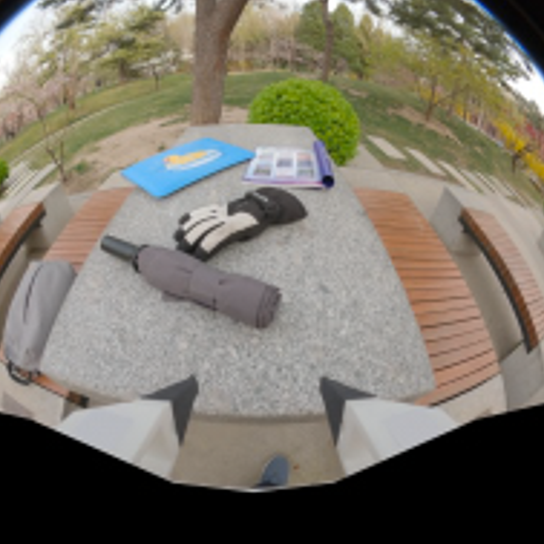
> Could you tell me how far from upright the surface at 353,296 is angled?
90 deg
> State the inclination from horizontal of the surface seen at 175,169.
5 deg
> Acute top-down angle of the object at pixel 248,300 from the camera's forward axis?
72 deg
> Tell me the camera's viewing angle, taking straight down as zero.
43 deg
